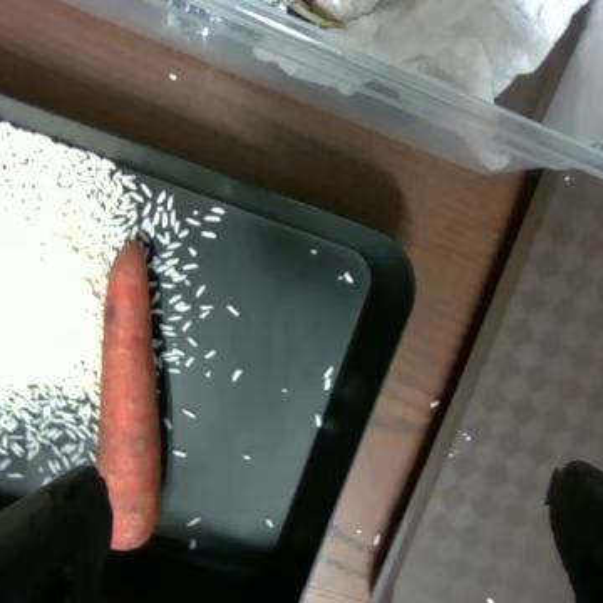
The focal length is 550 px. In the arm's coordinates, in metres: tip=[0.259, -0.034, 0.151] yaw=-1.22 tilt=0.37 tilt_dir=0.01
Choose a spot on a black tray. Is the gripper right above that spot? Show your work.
Black tray: at (287, 335)
Where the gripper would land: (277, 338)
Offset right in the image ≈ 0.004 m
Offset up in the image ≈ 0.001 m
Image right, in the arm's axes = (cos(yaw), sin(yaw)) = (cos(-1.22), sin(-1.22)) = (0.344, -0.939)
Image up, in the arm's axes = (-sin(yaw), cos(yaw)) = (0.939, 0.344)
Move = offset right × image right + offset up × image up = 0.004 × (0.344, -0.939) + 0.001 × (0.939, 0.344) = (0.002, -0.003) m
Target = tip + move = (0.259, -0.034) + (0.002, -0.003) = (0.261, -0.037) m
Length of the move = √(0.002² + (-0.003)²) = 0.004 m
Lined up (within 0.02 m)? 0.004 < 0.02, so yes
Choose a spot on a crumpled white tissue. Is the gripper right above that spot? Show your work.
Crumpled white tissue: at (458, 34)
Where the gripper would land: (277, 338)
Offset right in the image ≈ 0.068 m
Offset up in the image ≈ 0.125 m
Image right, in the arm's axes = (cos(yaw), sin(yaw)) = (cos(-1.22), sin(-1.22)) = (0.344, -0.939)
Image up, in the arm's axes = (-sin(yaw), cos(yaw)) = (0.939, 0.344)
Move = offset right × image right + offset up × image up = 0.068 × (0.344, -0.939) + 0.125 × (0.939, 0.344) = (0.141, -0.021) m
Target = tip + move = (0.259, -0.034) + (0.141, -0.021) = (0.400, -0.055) m
Length of the move = √(0.141² + (-0.021)²) = 0.143 m
Lined up (within 0.02 m)? 0.143 ≥ 0.02, so no
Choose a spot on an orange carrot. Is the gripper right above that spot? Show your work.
Orange carrot: at (129, 394)
Where the gripper would land: (277, 338)
Offset right in the image ≈ -0.063 m
Offset up in the image ≈ -0.021 m
Image right, in the arm's axes = (cos(yaw), sin(yaw)) = (cos(-1.22), sin(-1.22)) = (0.344, -0.939)
Image up, in the arm's axes = (-sin(yaw), cos(yaw)) = (0.939, 0.344)
Move = offset right × image right + offset up × image up = -0.063 × (0.344, -0.939) + (-0.021) × (0.939, 0.344) = (-0.041, 0.052) m
Target = tip + move = (0.259, -0.034) + (-0.041, 0.052) = (0.218, 0.018) m
Length of the move = √((-0.041)² + 0.052²) = 0.066 m
Lined up (within 0.02 m)? 0.066 ≥ 0.02, so no
